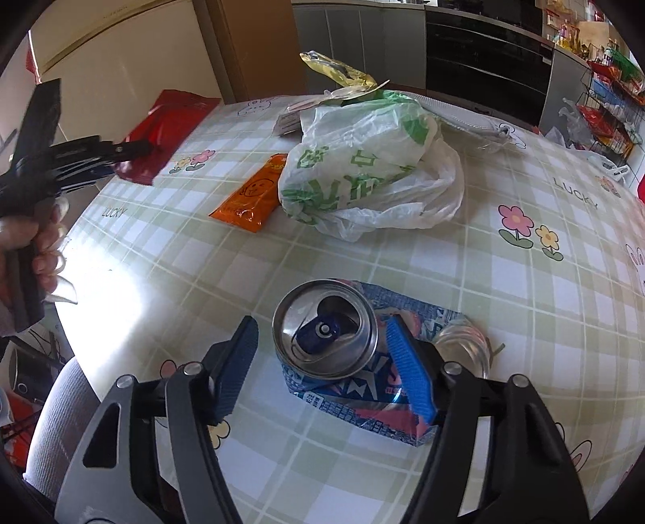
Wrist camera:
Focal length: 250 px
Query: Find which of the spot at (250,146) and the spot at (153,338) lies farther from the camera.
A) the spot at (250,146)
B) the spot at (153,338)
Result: A
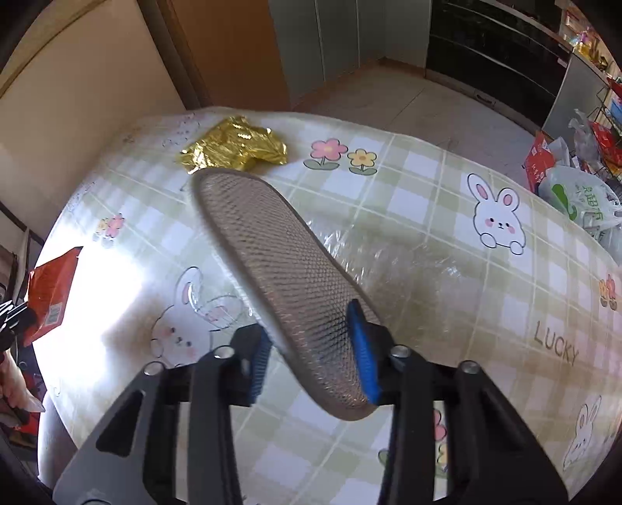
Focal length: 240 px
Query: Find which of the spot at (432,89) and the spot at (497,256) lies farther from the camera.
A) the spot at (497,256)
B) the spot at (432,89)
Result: B
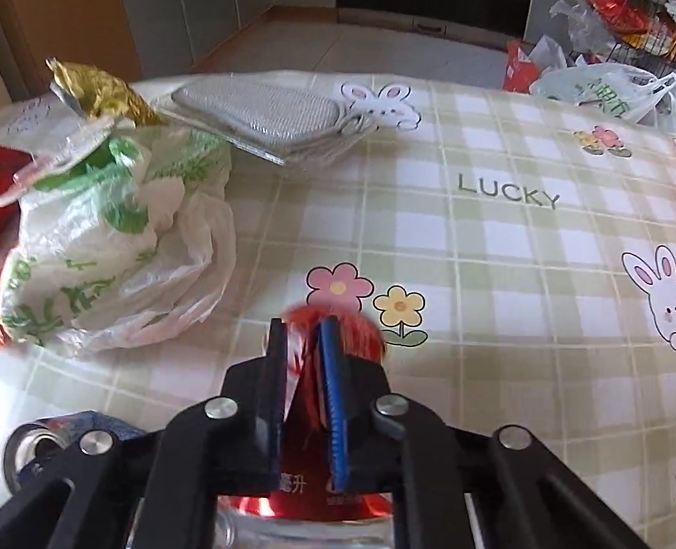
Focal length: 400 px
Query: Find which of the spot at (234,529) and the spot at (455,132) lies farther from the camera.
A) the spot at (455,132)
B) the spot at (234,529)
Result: A
